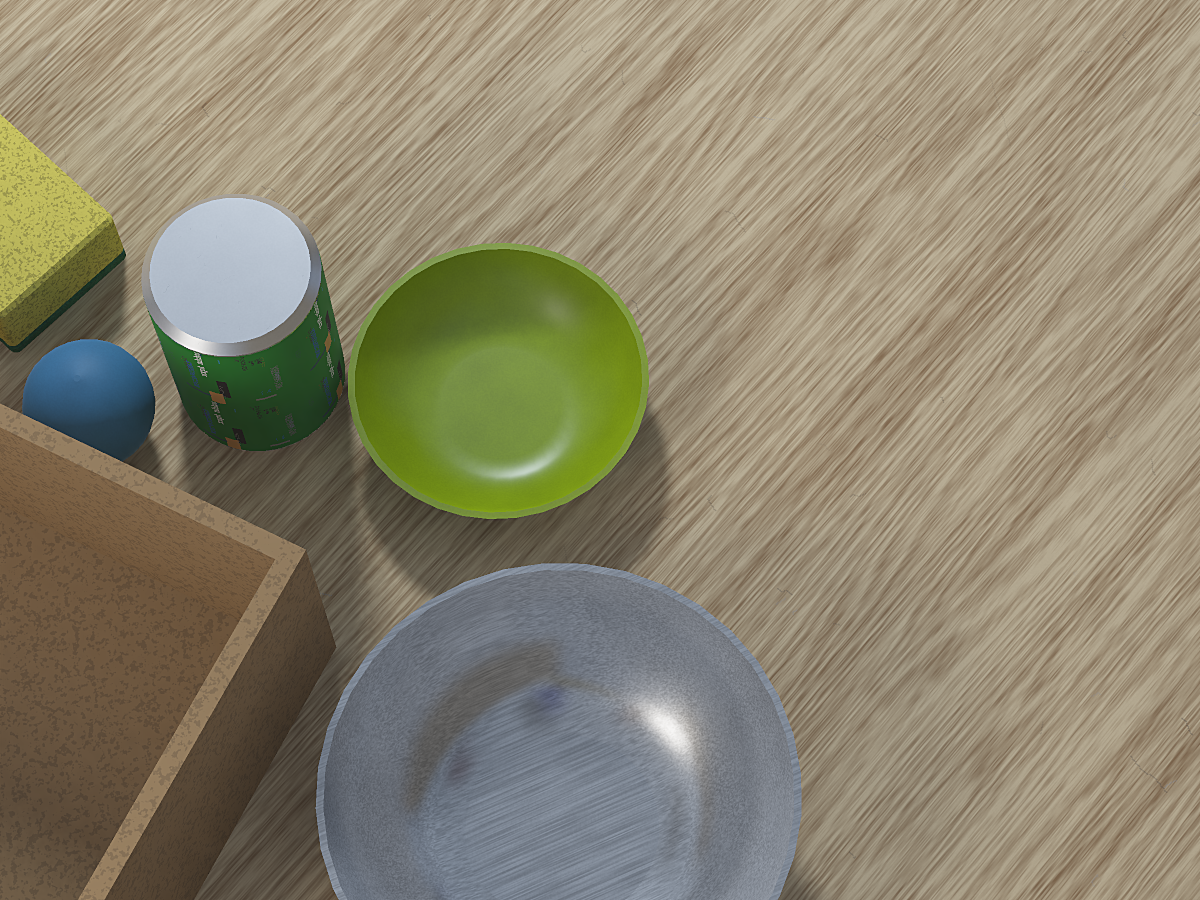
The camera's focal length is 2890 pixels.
Query: Depth of the bowl seen at (498, 380) from the viewer? Report lengths in m.
Result: 1.28 m
Query: If I'm looking through this camera, how far away is the spot at (1024, 19)? Report lengths in m.
Result: 1.35 m
Query: Estimate the distance that separates the spot at (822, 590) and the ball seen at (92, 396). Report lengths in m.
Result: 0.32 m
Query: Depth of the ball seen at (92, 396) from the viewer? Report lengths in m.
Result: 1.22 m
Query: For this image, determine the depth of the can seen at (245, 321). Report lengths in m.
Result: 1.17 m
Query: Less than 3 m between the lens and the spot at (821, 66)?
Result: yep
